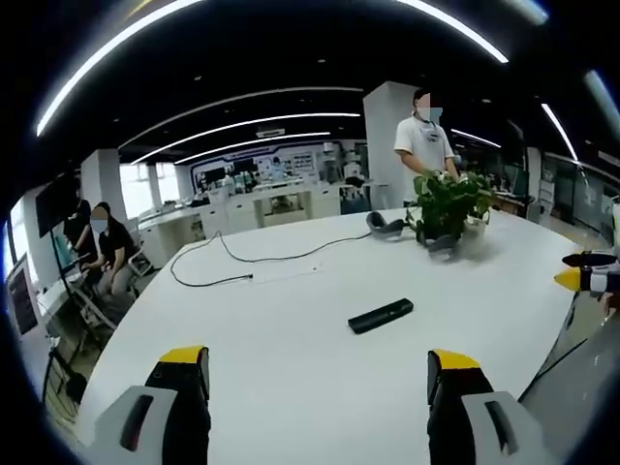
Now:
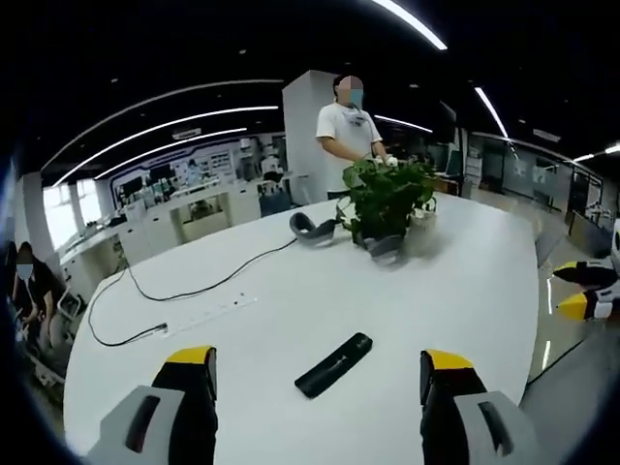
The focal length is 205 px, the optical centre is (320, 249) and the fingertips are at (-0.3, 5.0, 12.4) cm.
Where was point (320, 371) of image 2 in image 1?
[369, 317]
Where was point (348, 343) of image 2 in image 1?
[395, 303]
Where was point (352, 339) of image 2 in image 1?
[398, 302]
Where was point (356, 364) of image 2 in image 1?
[397, 319]
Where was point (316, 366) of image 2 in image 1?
[367, 313]
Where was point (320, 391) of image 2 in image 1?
[365, 330]
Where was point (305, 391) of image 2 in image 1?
[354, 328]
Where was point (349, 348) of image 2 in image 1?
[395, 307]
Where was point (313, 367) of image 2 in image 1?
[364, 313]
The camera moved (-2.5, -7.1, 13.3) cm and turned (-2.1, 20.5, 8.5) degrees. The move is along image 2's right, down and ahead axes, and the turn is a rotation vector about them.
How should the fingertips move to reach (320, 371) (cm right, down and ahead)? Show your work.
In image 1: (369, 317)
Lens distortion: too large to triangulate
Depth ≈ 27.7 cm
Right of the camera ≈ -0.1 cm
Down from the camera ≈ 18.8 cm
Offset = (right, down, depth) - fingertips = (-0.1, 18.8, 27.7) - (-0.3, 5.0, 12.4) = (0.2, 13.8, 15.3) cm
Between the fingers? no
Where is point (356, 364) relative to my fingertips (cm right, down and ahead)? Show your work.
In image 1: (397, 319)
Lens distortion: too large to triangulate
Depth ≈ 29.2 cm
Right of the camera ≈ 5.7 cm
Down from the camera ≈ 18.8 cm
Offset = (right, down, depth) - fingertips = (5.7, 18.8, 29.2) - (-0.3, 5.0, 12.4) = (6.0, 13.8, 16.8) cm
Between the fingers? no
